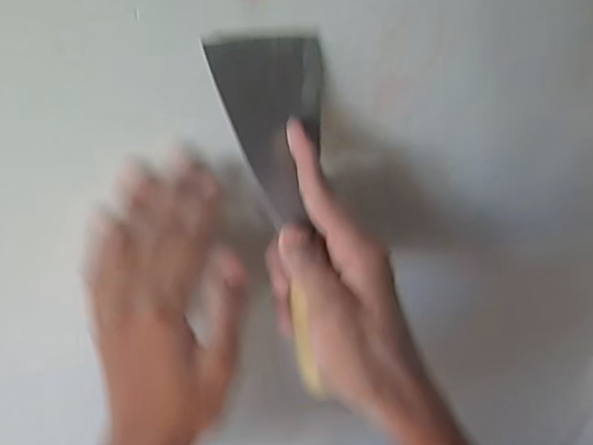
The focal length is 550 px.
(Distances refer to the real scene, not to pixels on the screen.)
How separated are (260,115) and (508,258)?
14.38 inches

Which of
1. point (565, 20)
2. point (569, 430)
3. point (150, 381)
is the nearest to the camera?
point (150, 381)

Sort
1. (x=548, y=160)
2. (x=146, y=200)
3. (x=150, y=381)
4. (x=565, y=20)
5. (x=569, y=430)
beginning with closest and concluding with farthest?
(x=150, y=381), (x=146, y=200), (x=565, y=20), (x=548, y=160), (x=569, y=430)

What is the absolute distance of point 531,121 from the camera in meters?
0.470

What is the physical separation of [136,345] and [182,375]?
0.030 metres

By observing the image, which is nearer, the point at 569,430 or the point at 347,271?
the point at 347,271

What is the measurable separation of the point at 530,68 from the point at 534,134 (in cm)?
5.8

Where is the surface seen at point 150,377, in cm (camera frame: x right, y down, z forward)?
(-7.7, 8.2, 28.6)

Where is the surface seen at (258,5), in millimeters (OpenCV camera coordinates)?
(-21, -119, 300)

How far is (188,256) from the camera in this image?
0.978 feet

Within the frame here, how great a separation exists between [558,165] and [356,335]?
0.311 m

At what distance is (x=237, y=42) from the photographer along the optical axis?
29.6 centimetres

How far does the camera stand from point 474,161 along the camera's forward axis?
0.475 meters

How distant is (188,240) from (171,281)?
0.083ft

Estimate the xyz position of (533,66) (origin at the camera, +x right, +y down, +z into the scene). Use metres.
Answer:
(0.185, -0.123, 0.445)

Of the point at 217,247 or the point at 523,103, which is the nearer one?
the point at 217,247

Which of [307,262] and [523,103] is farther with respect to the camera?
[523,103]

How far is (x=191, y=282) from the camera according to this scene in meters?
0.294

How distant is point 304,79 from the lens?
1.048 feet

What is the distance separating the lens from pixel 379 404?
283 millimetres

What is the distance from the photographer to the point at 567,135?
0.480 meters

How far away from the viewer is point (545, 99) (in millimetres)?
461

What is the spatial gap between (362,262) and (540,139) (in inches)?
10.77
